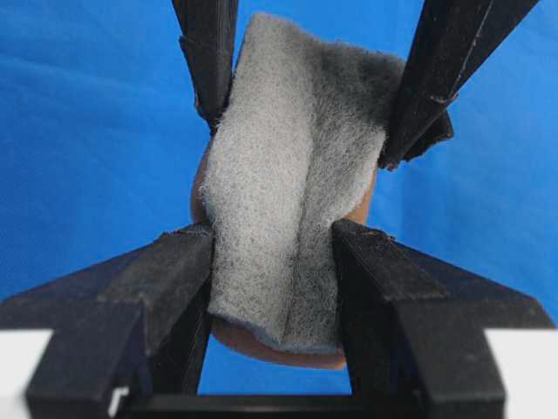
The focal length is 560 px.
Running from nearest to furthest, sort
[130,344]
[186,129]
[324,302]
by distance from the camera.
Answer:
[130,344] < [324,302] < [186,129]

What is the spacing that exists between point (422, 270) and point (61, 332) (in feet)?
0.209

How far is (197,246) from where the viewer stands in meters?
0.122

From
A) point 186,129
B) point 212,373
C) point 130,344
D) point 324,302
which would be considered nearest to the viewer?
point 130,344

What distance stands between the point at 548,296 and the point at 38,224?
300mm

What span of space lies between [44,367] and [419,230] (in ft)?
0.952

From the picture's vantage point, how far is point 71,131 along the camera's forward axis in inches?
12.68

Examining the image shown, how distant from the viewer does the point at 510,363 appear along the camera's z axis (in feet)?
0.233

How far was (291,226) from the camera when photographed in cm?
14.6

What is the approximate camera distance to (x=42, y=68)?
1.087 feet

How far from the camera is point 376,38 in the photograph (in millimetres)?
376

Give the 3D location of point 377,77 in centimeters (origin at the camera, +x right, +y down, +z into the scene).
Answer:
(3.1, -3.6, 15.7)

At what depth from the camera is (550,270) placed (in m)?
0.339

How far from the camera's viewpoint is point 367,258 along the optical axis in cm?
11.6

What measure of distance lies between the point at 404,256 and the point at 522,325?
0.122 ft

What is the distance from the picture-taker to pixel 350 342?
0.409 ft

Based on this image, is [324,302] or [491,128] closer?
[324,302]

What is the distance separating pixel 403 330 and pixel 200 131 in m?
0.269

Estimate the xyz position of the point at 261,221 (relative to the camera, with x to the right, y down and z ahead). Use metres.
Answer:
(-0.002, 0.004, 0.141)

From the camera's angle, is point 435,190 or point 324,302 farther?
point 435,190

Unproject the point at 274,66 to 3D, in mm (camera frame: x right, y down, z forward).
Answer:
(1, -39, 154)

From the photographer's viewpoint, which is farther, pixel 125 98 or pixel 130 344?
pixel 125 98

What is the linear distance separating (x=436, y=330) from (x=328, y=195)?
0.072 m
